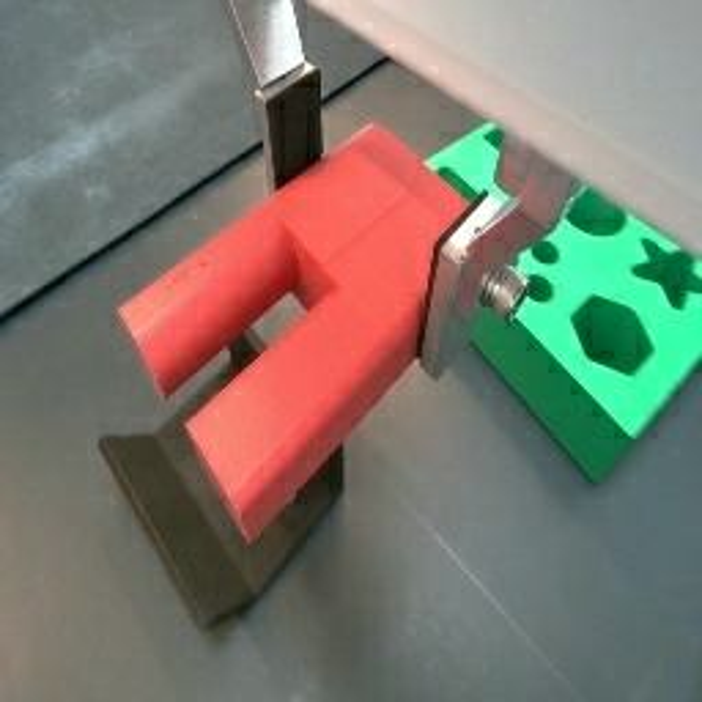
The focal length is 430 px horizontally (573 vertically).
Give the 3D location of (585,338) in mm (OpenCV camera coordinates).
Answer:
(188, -7, 330)

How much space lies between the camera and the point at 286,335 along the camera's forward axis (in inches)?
4.92

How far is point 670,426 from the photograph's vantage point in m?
0.311

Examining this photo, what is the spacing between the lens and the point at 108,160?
404 mm

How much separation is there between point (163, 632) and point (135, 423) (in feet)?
0.388

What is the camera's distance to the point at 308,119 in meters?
0.152

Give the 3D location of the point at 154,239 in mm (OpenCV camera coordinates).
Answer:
(-183, -81, 413)

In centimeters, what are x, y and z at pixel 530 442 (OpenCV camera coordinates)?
(13.5, 5.0, 30.7)

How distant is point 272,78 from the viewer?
0.142 m

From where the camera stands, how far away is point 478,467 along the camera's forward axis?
11.77 inches

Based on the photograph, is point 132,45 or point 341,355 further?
point 132,45

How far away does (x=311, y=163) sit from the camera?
16.2 centimetres

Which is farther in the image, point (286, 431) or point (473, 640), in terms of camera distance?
point (473, 640)

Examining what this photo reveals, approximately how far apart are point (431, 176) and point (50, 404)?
0.321m

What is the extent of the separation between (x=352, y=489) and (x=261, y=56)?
0.214 metres

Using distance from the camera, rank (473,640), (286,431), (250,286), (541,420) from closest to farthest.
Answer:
(286,431), (250,286), (473,640), (541,420)

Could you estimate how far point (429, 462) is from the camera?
30.2 centimetres

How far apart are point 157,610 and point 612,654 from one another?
26.9cm

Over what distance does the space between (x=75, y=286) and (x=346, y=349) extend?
14.25 inches

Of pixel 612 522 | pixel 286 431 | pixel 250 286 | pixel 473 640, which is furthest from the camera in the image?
pixel 612 522

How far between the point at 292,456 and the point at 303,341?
26mm

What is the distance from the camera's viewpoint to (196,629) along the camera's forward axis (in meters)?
0.253

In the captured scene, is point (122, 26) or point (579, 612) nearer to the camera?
point (579, 612)
